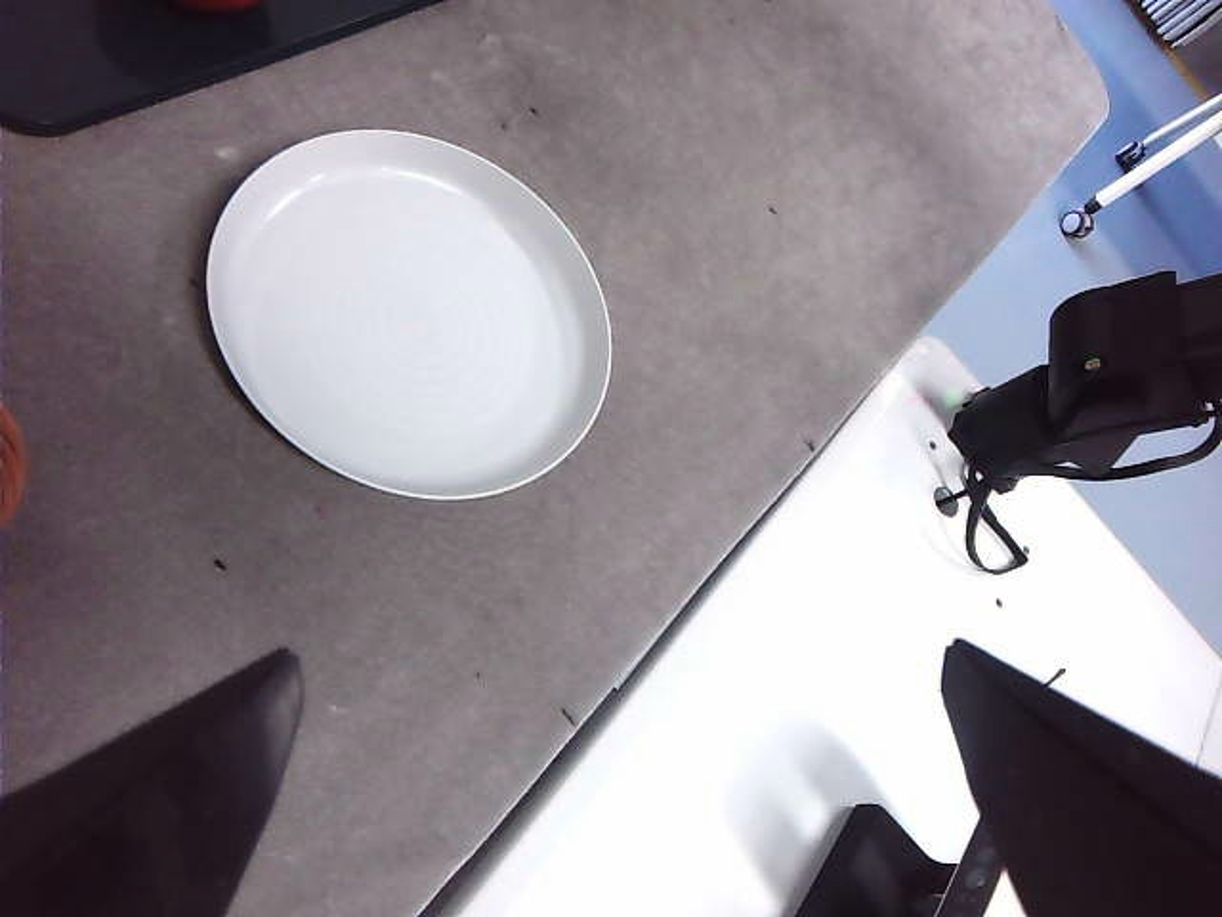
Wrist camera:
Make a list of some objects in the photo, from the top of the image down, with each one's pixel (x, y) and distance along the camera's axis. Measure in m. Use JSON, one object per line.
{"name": "black tray", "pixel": [65, 65], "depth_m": 0.370}
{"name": "white plate", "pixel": [401, 308], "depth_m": 0.412}
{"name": "orange round object", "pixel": [14, 459], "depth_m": 0.270}

